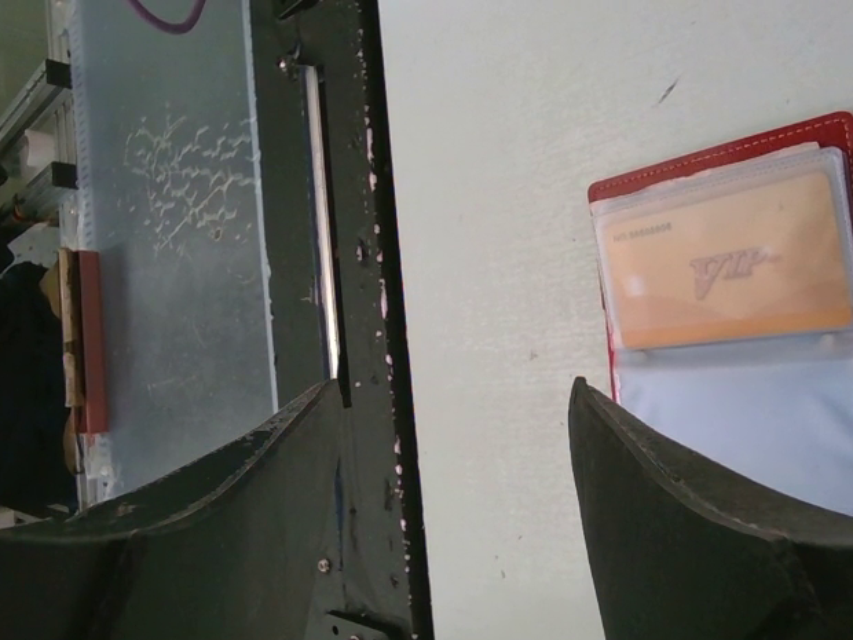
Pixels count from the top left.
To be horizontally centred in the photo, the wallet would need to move left.
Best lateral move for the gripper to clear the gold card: left.
